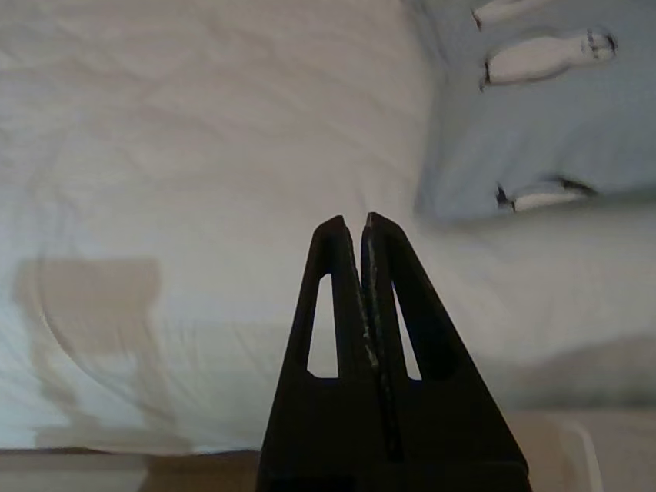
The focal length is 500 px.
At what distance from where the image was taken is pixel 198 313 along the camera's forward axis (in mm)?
445

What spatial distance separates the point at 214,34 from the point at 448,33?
0.39 meters

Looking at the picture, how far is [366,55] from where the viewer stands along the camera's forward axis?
2.403 feet

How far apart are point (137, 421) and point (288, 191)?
28.5 cm

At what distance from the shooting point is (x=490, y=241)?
468 mm

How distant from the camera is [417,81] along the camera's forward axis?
677mm

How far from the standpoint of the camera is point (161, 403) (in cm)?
49.2

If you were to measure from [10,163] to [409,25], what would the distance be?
60.5 centimetres

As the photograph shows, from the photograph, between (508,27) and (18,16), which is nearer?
(508,27)

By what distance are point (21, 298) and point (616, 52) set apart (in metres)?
0.57

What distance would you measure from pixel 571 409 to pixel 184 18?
0.81 meters

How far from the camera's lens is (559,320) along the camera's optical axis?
43.6 cm

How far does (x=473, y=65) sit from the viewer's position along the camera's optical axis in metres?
0.50

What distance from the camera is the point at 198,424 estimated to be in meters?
0.52

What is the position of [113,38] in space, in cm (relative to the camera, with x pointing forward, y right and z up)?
(79.7, -34.4, 33.3)

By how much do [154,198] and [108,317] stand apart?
0.13 meters

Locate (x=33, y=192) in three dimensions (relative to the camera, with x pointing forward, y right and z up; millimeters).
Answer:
(526, -312, 56)

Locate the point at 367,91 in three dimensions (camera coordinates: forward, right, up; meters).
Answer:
(0.661, 0.053, 0.204)

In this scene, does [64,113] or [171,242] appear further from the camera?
[64,113]

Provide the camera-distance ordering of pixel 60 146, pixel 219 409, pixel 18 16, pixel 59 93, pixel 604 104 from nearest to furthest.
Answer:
1. pixel 604 104
2. pixel 219 409
3. pixel 60 146
4. pixel 59 93
5. pixel 18 16

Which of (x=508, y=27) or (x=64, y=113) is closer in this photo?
(x=508, y=27)

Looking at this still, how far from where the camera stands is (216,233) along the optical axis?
1.597ft

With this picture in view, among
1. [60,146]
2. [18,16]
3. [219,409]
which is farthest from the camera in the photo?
[18,16]
